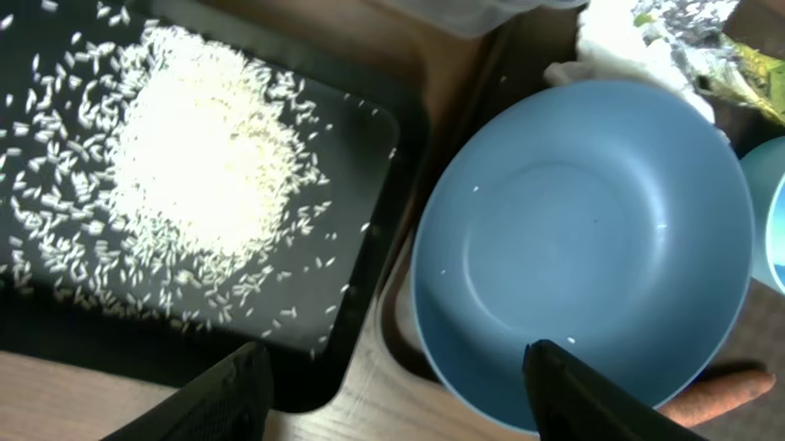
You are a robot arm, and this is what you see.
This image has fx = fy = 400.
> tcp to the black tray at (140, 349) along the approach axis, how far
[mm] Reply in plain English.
Measured along the approach axis, the fingertips are short of the black tray at (140, 349) by 99 mm.
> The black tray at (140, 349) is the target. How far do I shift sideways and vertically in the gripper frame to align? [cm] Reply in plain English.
To line the gripper up with the black tray at (140, 349) in its own frame, it should move 14 cm left and 9 cm down.
